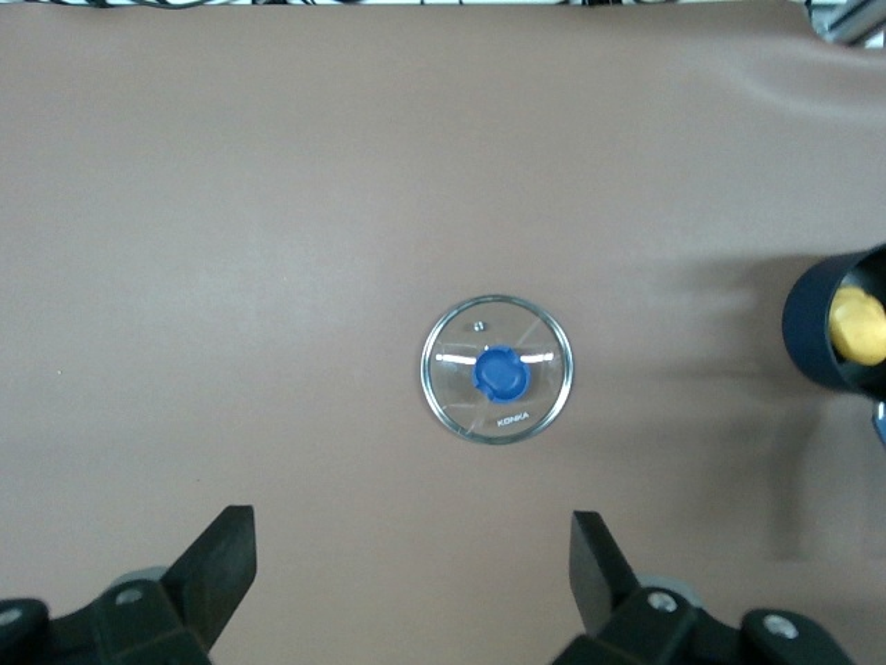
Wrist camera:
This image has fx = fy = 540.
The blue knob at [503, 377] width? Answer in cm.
Probably around 6.0 cm.

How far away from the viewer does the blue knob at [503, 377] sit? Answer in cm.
Its depth is about 56.9 cm.

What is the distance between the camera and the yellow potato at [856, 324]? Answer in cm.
About 57.4 cm from the camera.

